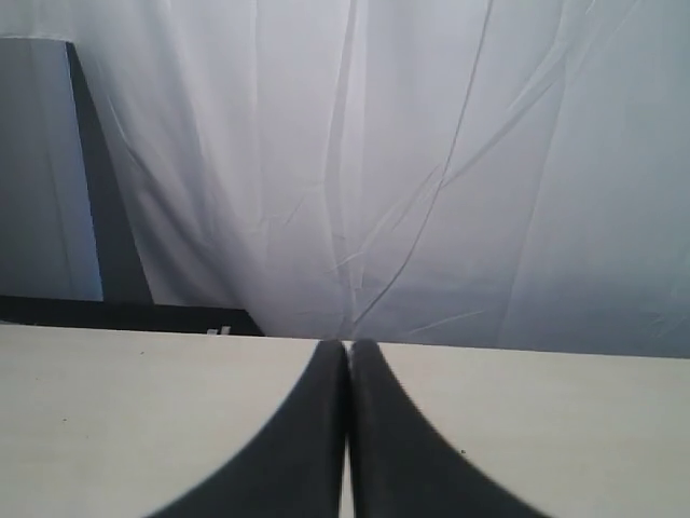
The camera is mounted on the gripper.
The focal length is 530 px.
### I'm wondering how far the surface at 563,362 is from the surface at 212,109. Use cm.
60.5 cm.

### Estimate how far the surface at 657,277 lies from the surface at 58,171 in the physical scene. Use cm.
105.7 cm.

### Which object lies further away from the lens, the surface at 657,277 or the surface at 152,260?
The surface at 152,260.

